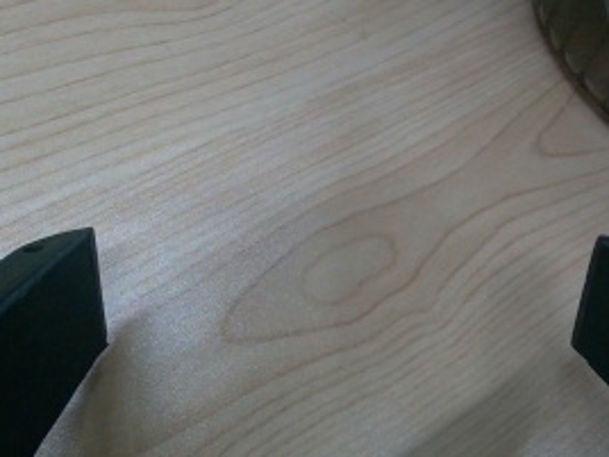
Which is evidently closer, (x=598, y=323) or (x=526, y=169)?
(x=598, y=323)

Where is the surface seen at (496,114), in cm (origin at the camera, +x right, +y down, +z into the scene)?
(5.4, -3.2, 14.1)

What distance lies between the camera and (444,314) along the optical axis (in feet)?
0.36

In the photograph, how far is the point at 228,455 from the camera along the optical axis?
9.1 centimetres

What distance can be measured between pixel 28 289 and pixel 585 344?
97 millimetres

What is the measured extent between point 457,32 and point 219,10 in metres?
0.07

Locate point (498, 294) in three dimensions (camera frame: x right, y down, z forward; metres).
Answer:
(0.044, 0.015, 0.113)

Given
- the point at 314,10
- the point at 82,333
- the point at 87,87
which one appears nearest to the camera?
the point at 82,333

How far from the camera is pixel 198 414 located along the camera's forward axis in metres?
0.09

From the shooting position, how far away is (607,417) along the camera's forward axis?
10.2cm

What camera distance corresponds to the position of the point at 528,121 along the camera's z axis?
0.14m

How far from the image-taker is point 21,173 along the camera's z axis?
11.5 centimetres

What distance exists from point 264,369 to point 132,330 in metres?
0.03

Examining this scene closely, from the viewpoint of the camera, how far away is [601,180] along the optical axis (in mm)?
133

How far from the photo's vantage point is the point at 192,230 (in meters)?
0.11

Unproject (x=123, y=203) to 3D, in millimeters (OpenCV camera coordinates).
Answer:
(-42, -6, 114)

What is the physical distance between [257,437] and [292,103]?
85 mm

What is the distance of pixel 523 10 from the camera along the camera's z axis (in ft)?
0.54

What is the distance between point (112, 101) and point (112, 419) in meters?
0.08

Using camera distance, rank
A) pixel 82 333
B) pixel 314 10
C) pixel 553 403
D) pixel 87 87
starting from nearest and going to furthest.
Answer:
1. pixel 82 333
2. pixel 553 403
3. pixel 87 87
4. pixel 314 10

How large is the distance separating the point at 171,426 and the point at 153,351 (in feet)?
0.05

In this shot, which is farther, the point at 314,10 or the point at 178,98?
the point at 314,10
